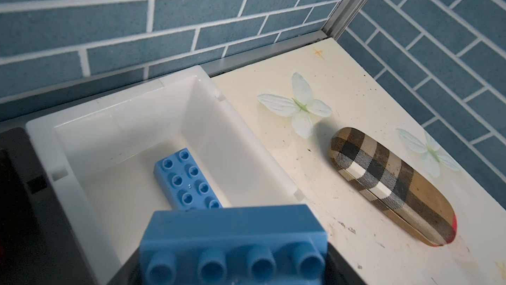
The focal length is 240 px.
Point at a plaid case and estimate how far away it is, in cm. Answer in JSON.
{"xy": [394, 186], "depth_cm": 26.2}
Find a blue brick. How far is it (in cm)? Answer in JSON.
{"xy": [233, 252], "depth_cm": 6.8}
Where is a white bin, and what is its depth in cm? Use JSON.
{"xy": [132, 119], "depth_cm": 17.4}
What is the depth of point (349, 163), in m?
0.268
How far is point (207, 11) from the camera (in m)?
0.266
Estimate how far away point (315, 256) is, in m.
0.070
